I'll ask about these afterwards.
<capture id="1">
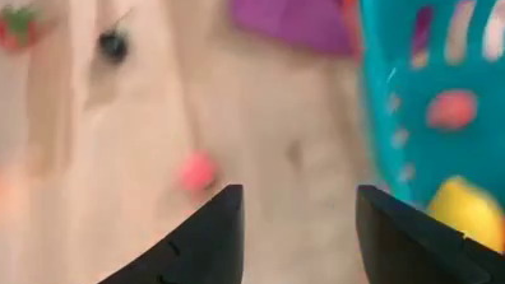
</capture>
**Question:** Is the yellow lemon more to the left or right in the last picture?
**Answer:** right

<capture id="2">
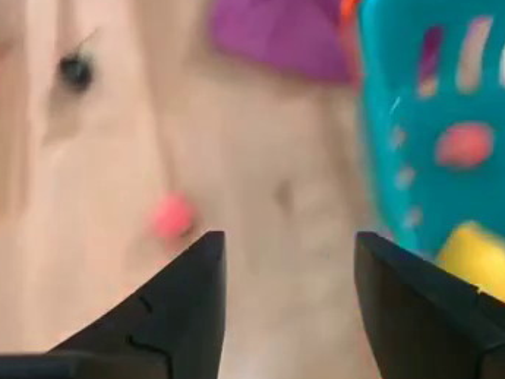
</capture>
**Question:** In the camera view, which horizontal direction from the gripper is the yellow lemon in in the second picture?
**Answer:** right

